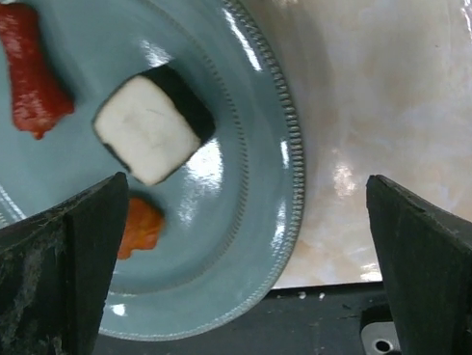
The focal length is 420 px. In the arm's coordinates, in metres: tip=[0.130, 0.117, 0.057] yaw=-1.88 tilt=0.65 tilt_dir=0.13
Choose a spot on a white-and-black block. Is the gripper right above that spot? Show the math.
White-and-black block: pixel (149, 126)
Where the gripper would land: (267, 158)
Gap right in the picture: about -0.047 m
Gap up in the picture: about 0.012 m
Picture right, in the arm's axes = (cos(yaw), sin(yaw)) = (cos(-1.88), sin(-1.88)) = (-0.304, -0.953)
Picture up, in the arm's axes = (-sin(yaw), cos(yaw)) = (0.953, -0.304)
Move = gap right * picture right + gap up * picture up = -0.047 * (-0.304, -0.953) + 0.012 * (0.953, -0.304) = (0.026, 0.041) m
New position = tip + move = (0.130, 0.117) + (0.026, 0.041) = (0.156, 0.158) m
Distance to move = sqrt(0.026^2 + 0.041^2) = 0.049 m
Lined up (within 0.02 m)? 0.049 >= 0.02, so no
